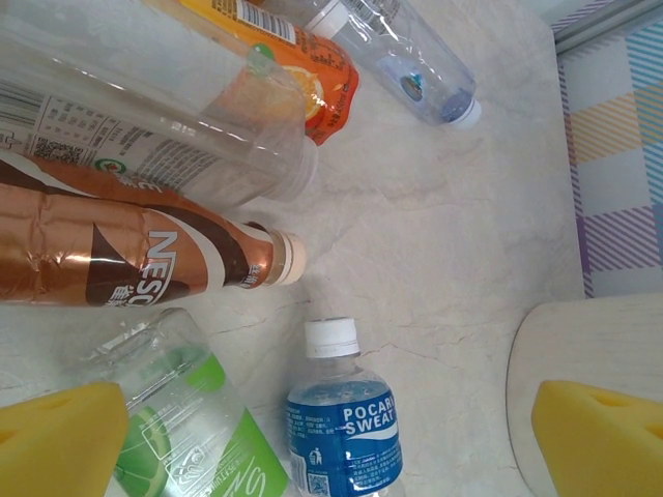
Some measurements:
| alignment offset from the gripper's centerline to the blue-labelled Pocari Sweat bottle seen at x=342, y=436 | 0.8 cm right, 10.3 cm down |
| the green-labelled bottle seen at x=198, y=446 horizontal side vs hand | left |
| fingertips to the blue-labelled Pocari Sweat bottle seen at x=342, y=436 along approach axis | 7.5 cm |
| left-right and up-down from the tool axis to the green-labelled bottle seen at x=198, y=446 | 5.1 cm left, 6.8 cm down |
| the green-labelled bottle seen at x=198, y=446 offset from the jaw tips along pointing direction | 4.2 cm |
